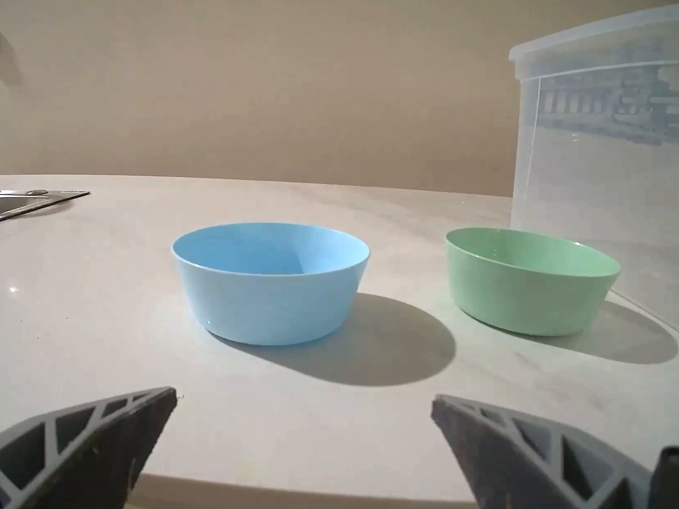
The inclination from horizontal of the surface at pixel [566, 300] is 76 degrees.
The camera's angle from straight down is 73 degrees.
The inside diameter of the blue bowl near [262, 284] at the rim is 11.2 centimeters.
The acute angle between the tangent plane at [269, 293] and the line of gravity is 14 degrees.
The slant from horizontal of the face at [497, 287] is 75 degrees.
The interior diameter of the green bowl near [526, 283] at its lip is 11.3 centimeters.
